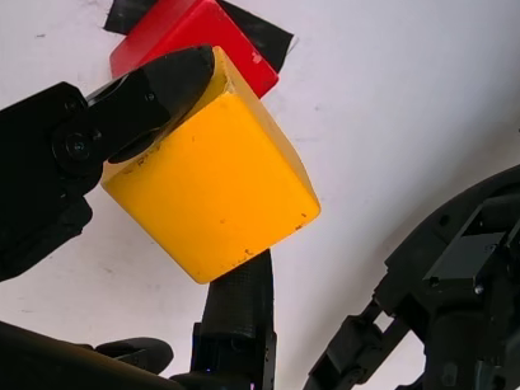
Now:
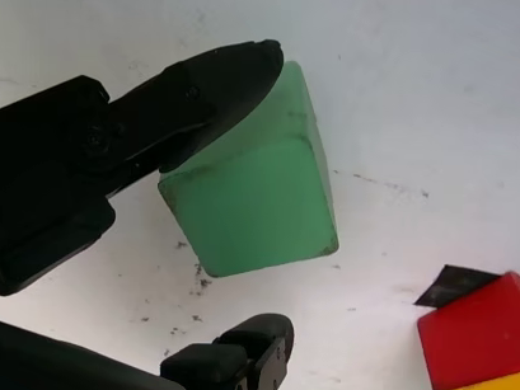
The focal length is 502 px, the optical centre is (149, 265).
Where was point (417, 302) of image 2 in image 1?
[107, 26]
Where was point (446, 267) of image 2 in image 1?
out of view
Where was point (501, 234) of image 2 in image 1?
out of view
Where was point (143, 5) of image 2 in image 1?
out of view
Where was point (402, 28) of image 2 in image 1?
out of view
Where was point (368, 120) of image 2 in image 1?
out of view
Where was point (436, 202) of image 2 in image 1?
out of view
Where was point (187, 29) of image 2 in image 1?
out of view
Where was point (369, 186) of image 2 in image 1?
out of view
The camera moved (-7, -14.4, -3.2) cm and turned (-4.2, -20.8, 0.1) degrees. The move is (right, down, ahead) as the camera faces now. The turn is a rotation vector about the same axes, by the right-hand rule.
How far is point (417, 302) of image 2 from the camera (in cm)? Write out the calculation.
Same point in image 1: (107, 26)
Lens distortion: small
Without the rotation = (107, 26) rotated by (4.2, 20.8, -0.1) degrees = (295, -31)
Shift in y = -31 - 302 = -333 px
Pixels from centre = -31 - 265 = -296 px
Depth = (focal length * move down - pixels from centre * move ahead) / shift = (502 * (-14.4) - (-296) * (-3.2)) / (-333) = (-7228.8 - 947.2) / (-333) = -8176 / (-333) = 24.6 cm
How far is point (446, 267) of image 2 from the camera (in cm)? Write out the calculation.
Same point in image 1: out of view, so can't triangulate
Depth by eye ~ 22.4 cm
